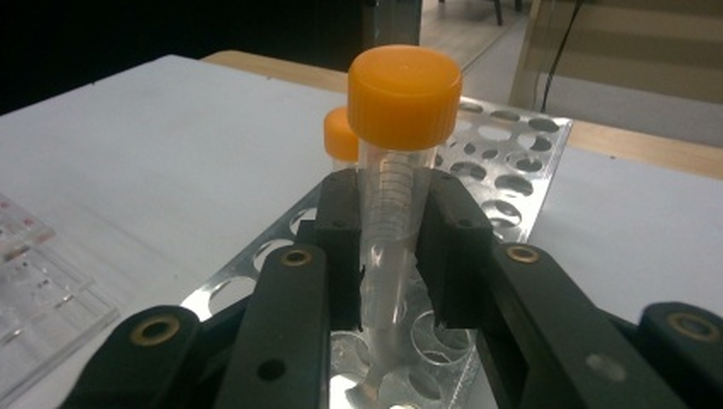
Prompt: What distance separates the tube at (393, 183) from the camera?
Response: approximately 7.6 centimeters

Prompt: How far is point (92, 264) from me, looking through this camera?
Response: approximately 24.7 centimeters

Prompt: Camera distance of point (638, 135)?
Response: approximately 39.0 centimeters

